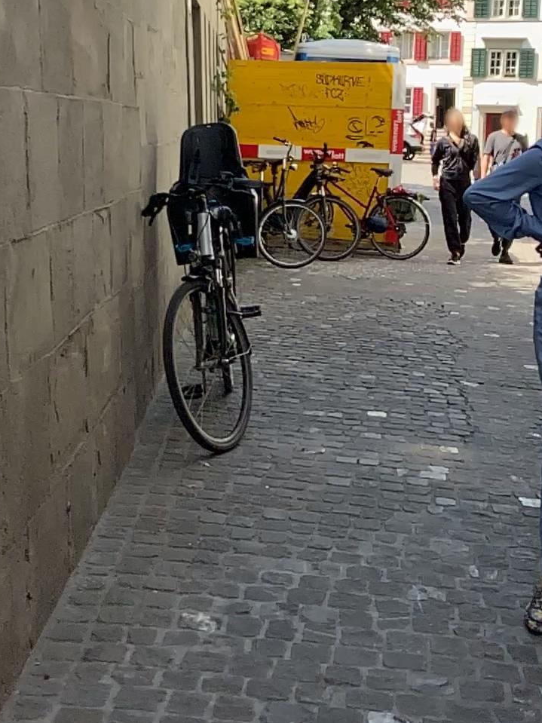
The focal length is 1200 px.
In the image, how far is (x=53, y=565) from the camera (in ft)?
10.9

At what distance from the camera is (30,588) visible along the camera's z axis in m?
3.06

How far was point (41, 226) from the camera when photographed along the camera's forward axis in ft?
10.2

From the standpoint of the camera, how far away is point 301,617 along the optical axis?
3.29m

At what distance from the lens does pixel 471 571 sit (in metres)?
3.70

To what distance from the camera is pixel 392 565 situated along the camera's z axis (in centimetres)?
370

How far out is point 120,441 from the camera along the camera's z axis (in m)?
4.64

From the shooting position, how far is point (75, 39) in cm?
356
